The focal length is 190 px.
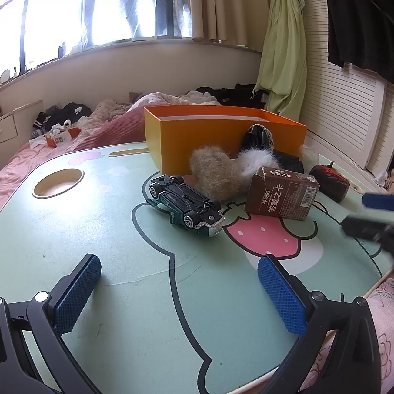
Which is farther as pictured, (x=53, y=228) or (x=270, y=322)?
(x=53, y=228)

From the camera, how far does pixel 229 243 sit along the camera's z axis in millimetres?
138

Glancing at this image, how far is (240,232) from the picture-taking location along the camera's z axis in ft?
0.485

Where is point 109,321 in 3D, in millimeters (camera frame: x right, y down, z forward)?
(-47, 69, 78)

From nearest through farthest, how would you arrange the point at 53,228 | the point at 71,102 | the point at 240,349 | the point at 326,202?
the point at 240,349, the point at 53,228, the point at 326,202, the point at 71,102

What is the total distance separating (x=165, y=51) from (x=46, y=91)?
1012 millimetres

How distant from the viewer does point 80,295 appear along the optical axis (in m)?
0.071

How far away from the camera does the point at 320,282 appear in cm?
10.5

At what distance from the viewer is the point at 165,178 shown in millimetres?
159

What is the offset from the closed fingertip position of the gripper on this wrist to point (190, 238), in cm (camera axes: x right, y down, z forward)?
(0.8, -0.7, 1.0)

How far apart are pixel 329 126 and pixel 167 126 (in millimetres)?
1023

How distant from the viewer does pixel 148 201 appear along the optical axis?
0.171m

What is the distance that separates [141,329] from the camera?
78mm

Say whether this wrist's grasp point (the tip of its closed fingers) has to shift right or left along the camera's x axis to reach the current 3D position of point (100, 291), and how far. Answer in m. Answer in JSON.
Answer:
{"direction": "left", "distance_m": 0.045}

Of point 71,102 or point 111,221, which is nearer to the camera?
point 111,221

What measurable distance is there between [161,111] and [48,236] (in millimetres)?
253

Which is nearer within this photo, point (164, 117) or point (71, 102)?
point (164, 117)

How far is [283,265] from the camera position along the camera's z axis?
0.120 m

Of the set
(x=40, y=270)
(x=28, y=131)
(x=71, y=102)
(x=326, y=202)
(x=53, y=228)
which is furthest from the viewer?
(x=71, y=102)

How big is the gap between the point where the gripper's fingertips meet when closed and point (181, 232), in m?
0.019

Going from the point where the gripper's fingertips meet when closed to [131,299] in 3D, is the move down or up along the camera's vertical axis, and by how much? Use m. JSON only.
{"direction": "down", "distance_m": 0.021}

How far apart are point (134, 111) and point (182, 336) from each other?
16.65 inches

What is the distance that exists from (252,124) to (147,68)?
1.298m

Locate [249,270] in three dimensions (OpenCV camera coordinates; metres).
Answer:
(0.036, 0.050, 0.117)

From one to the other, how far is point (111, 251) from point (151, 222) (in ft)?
0.139

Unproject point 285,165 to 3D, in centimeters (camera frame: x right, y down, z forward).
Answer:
(9.9, -3.5, 19.0)

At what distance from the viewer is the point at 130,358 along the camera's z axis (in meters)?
0.062
